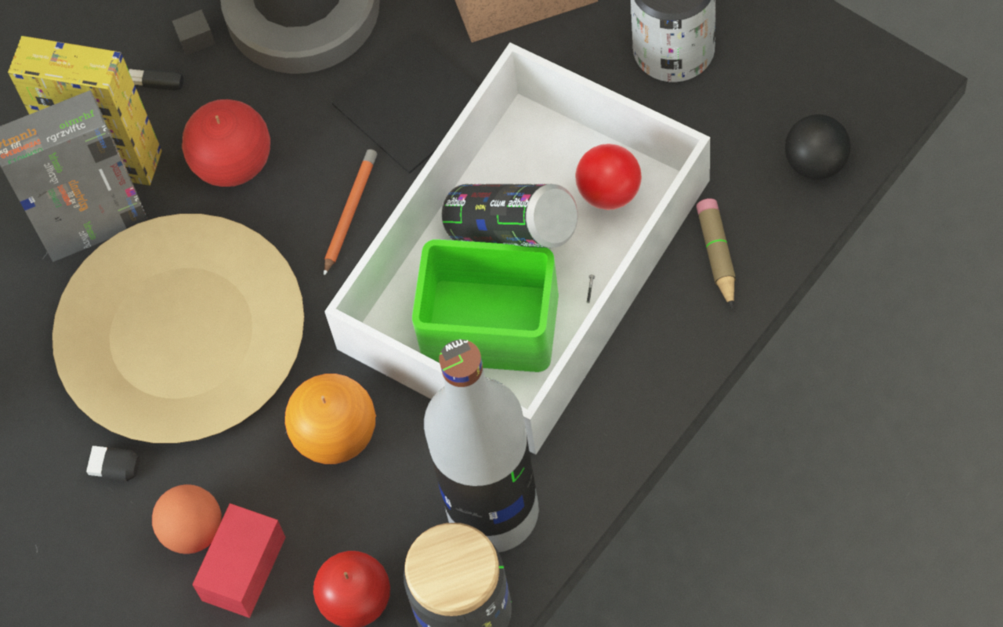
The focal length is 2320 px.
[request] I need to know if the bottle at (481, 450) is closer than 3 ft to the camera. Return JSON.
[reply] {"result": false}
[request] Depth estimate for the spot at pixel (225, 420), please. Use feet. Roughly is fine. Return JSON.
[reply] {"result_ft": 6}
[request] Quick check: how far is the pen at (349, 209) from the marker at (717, 248), in feet? Roughly is fine. Return JSON.
[reply] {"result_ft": 1}
[request] Need depth of the box at (69, 175) from the camera. Use feet. Roughly is fine. Return JSON.
[reply] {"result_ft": 6}
[request] depth from camera for the marker at (717, 248)
Use feet. Roughly is fine. Return JSON.
[reply] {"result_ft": 7}
[request] What's the range from the camera to the pen at (349, 209), in feet? Roughly is fine. Return JSON.
[reply] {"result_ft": 7}
[request] Give the 3D distance separating the bottle at (481, 450) and the spot at pixel (371, 248). Use feet. Roughly is fine. Return JSON.
[reply] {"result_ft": 1}
